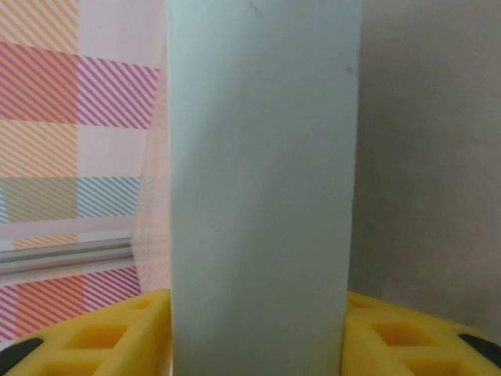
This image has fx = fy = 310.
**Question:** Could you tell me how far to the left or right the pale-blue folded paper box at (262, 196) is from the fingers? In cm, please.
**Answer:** 0.3 centimeters right

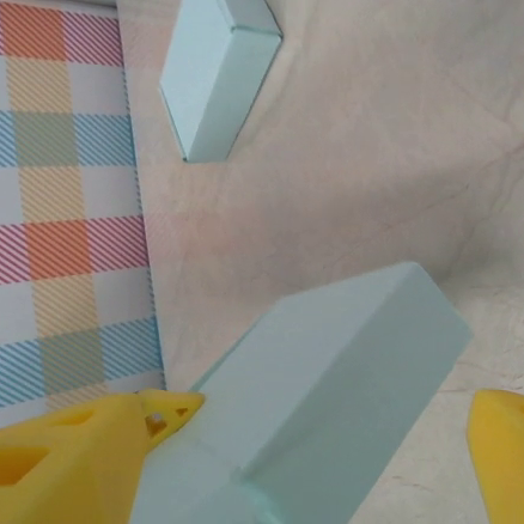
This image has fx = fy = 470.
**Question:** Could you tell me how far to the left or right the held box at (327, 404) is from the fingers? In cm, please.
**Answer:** 0.8 centimeters right

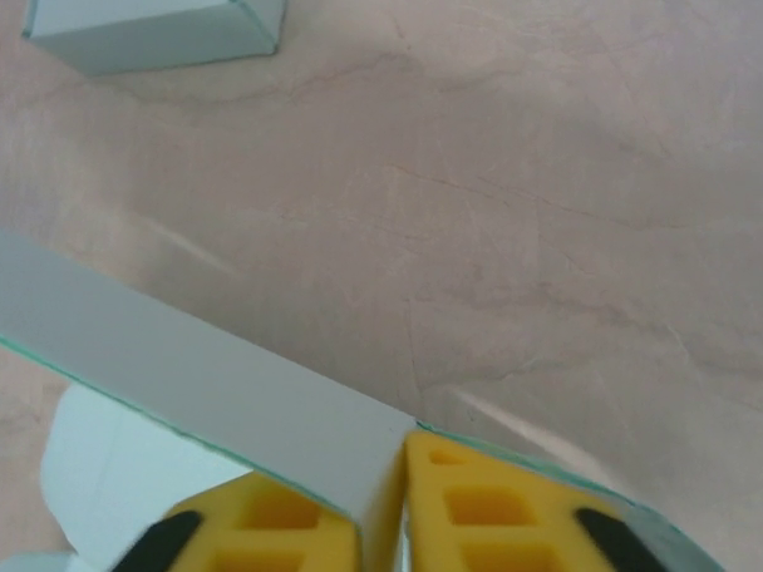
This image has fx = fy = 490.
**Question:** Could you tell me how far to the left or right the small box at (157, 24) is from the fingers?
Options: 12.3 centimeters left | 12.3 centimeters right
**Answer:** 12.3 centimeters left

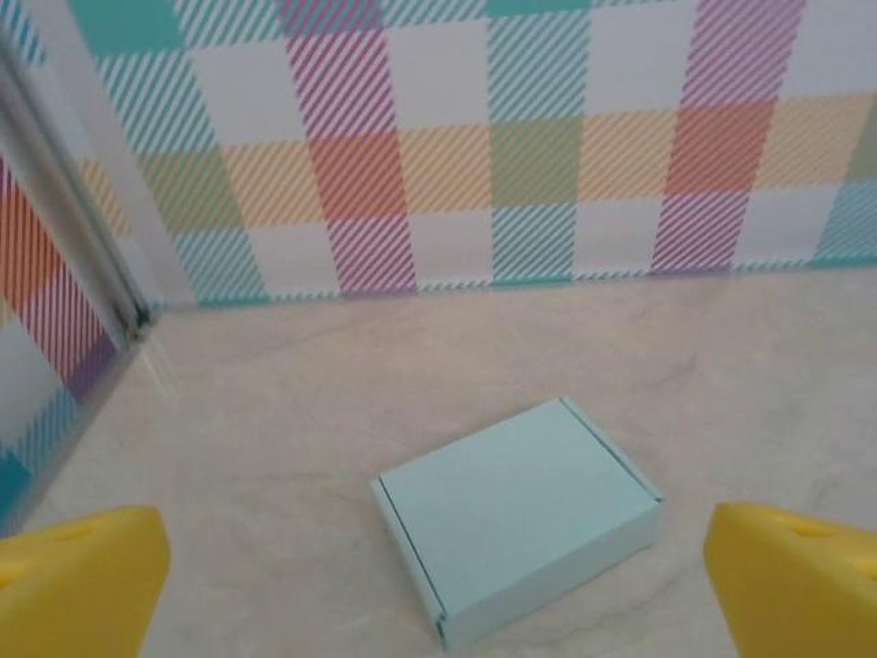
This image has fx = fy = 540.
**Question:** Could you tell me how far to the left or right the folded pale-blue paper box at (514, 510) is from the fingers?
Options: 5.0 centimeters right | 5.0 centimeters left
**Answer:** 5.0 centimeters right

